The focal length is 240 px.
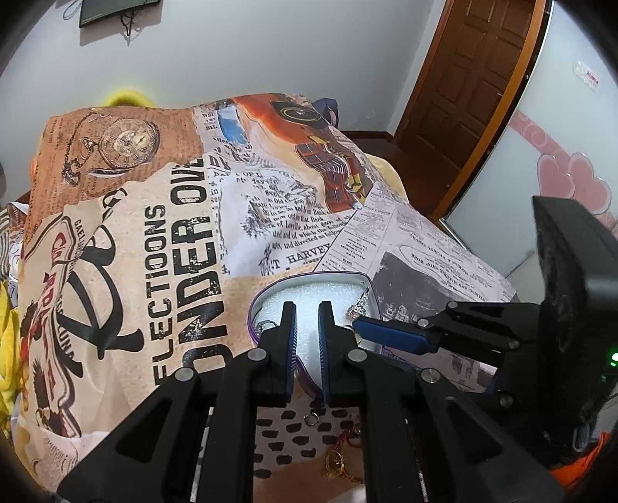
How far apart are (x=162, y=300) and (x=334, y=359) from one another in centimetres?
15.6

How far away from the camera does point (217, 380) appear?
68 millimetres

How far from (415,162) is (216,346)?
2.08m

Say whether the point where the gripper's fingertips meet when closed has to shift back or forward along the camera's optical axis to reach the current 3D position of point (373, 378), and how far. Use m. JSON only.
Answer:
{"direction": "back", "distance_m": 0.064}

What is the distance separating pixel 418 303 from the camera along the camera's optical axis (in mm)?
210

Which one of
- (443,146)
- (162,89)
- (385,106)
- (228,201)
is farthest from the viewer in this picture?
(385,106)

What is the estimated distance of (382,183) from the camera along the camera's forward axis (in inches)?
15.83

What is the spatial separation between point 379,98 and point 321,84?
1.985ft

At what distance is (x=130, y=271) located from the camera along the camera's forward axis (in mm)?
165

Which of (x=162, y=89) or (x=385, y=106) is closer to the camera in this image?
(x=162, y=89)

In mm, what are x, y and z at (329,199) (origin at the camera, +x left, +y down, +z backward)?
(-27, -67, -315)

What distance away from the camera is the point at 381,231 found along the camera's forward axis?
10.58 inches

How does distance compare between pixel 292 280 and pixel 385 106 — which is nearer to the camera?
pixel 292 280

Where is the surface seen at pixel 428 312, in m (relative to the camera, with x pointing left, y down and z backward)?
(-0.115, 0.060, -0.204)

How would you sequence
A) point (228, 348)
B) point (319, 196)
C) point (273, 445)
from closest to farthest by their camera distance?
point (273, 445)
point (228, 348)
point (319, 196)

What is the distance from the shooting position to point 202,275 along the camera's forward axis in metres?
0.18

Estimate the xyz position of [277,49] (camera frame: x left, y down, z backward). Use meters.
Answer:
(0.173, -1.074, -0.935)

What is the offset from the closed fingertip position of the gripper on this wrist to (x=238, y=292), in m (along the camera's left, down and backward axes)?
(0.056, -0.001, -0.050)

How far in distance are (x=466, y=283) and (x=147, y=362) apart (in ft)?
1.08

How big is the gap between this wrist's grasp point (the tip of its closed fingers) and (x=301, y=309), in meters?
0.04

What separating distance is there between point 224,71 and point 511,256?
5.566 ft

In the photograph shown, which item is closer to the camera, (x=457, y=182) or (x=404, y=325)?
(x=404, y=325)

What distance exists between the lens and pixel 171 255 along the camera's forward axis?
18.8 centimetres

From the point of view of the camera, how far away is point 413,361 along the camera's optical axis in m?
0.17

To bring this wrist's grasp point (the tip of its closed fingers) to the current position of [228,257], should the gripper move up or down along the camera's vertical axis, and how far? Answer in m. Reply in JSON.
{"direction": "up", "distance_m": 0.028}

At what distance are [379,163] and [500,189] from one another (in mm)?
809

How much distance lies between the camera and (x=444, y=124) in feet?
4.66
